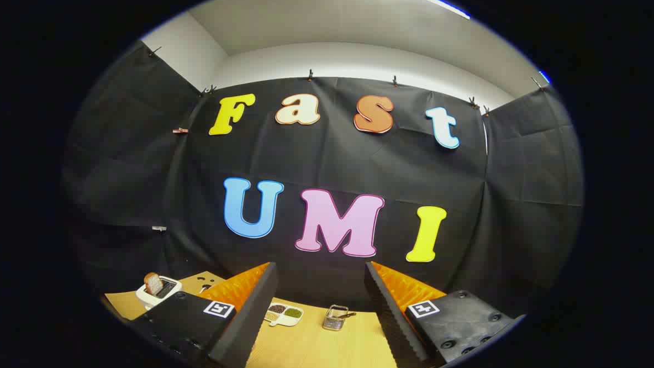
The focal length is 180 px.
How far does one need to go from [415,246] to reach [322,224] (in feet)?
1.363

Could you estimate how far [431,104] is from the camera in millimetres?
772

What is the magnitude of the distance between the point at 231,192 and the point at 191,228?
0.406 m

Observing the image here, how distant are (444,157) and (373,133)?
0.365 metres

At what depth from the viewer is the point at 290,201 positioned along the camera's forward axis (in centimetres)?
74.5

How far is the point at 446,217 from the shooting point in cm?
66.7

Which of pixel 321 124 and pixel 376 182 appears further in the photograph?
pixel 321 124

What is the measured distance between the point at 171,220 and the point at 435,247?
4.809ft

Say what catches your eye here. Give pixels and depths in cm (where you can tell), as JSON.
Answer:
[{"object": "wooden table", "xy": [309, 352]}, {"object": "white divided dish", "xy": [283, 314], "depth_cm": 51.7}, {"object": "white toaster", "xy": [167, 292]}, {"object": "small metal basket", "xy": [332, 316], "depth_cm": 49.9}]

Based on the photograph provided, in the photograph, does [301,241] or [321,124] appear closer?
[301,241]

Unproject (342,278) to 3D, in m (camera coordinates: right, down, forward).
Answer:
(0.065, 0.458, 0.667)

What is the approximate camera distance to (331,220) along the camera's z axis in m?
0.711

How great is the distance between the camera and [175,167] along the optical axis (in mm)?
846

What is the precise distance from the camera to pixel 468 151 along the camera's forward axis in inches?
27.53

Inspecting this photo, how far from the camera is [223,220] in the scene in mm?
781

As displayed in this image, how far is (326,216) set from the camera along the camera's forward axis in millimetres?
715

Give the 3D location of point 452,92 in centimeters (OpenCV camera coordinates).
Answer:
(82.2, -71.2, 81.9)

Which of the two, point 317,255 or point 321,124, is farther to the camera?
point 321,124
